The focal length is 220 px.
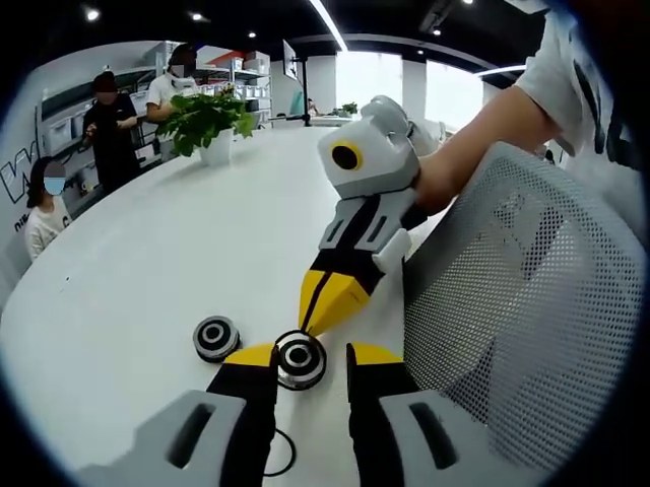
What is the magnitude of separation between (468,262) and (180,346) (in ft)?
0.956

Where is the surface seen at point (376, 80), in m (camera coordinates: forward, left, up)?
(3.886, -1.276, 4.023)

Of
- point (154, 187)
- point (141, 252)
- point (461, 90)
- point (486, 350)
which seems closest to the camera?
point (486, 350)

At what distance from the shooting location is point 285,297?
0.705ft

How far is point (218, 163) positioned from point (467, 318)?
2.736 feet

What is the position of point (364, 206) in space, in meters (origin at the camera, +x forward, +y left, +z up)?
(0.184, -0.036, 0.037)

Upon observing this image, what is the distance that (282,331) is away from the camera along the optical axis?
183 mm

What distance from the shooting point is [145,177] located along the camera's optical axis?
2.442 feet

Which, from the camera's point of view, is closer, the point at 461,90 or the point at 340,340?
the point at 340,340

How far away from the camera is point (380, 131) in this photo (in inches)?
5.66

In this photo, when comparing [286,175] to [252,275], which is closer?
[252,275]

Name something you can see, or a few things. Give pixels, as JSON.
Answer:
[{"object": "ring", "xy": [303, 387]}]

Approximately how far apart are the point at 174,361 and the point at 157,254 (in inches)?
7.98

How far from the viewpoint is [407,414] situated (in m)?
0.048

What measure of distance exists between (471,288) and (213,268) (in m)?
0.288

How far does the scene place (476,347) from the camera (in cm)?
12.5

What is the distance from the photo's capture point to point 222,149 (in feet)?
2.188

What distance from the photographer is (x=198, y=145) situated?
1.967ft
